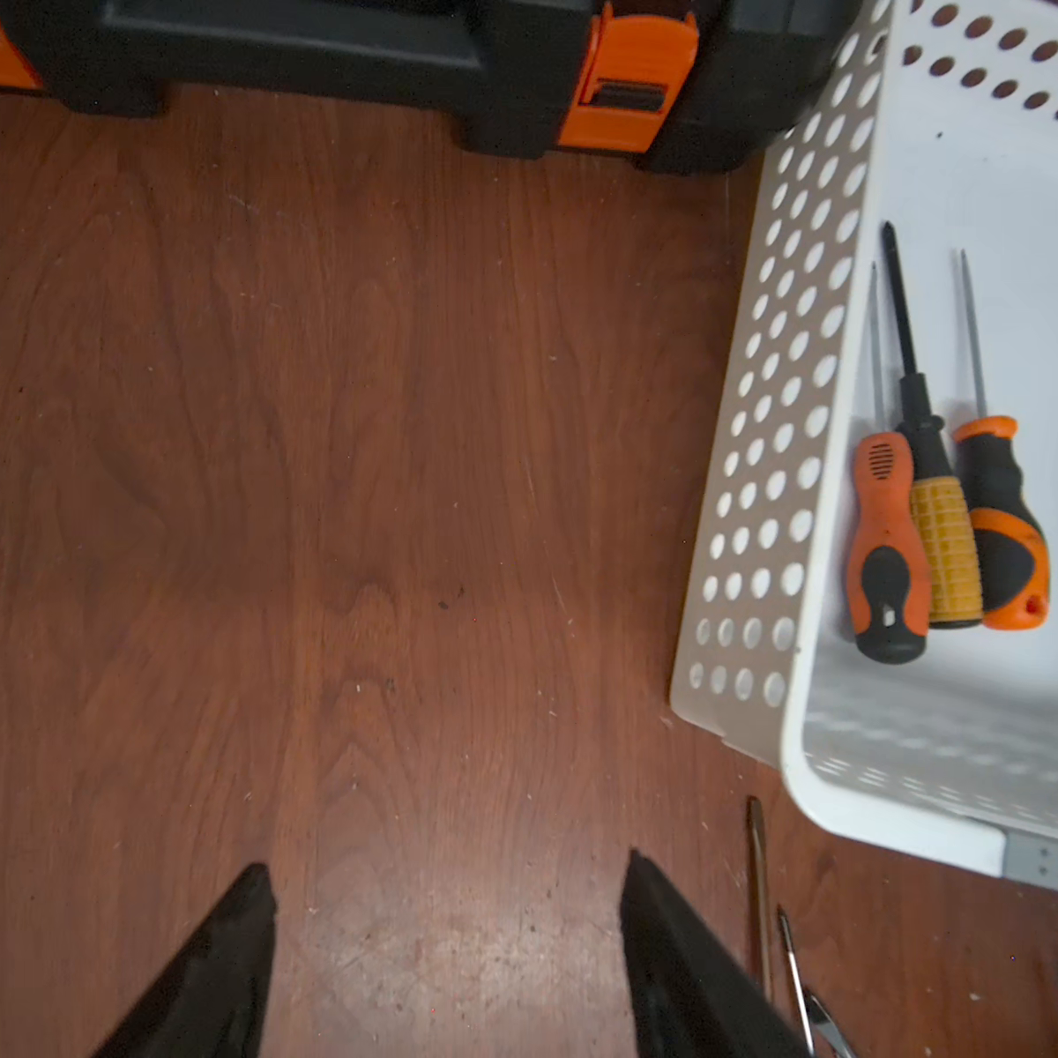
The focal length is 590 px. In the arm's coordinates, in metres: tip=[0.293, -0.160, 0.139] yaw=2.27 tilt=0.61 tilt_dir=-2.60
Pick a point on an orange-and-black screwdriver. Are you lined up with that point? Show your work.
Orange-and-black screwdriver: at (886, 553)
Where the gripper would land if it went straight down: (411, 739)
Offset right in the image: about 0.178 m
Offset up in the image: about 0.064 m
Image right, in the arm's axes = (cos(yaw), sin(yaw)) = (cos(2.27), sin(2.27)) = (-0.644, 0.765)
Image up, in the arm's axes = (-sin(yaw), cos(yaw)) = (-0.765, -0.644)
Move = offset right * image right + offset up * image up = 0.178 * (-0.644, 0.765) + 0.064 * (-0.765, -0.644) = (-0.164, 0.095) m
New position = tip + move = (0.293, -0.160) + (-0.164, 0.095) = (0.129, -0.065) m
Length of the move = sqrt((-0.164)^2 + 0.095^2) = 0.190 m
Lined up (within 0.02 m)? 0.190 >= 0.02, so no
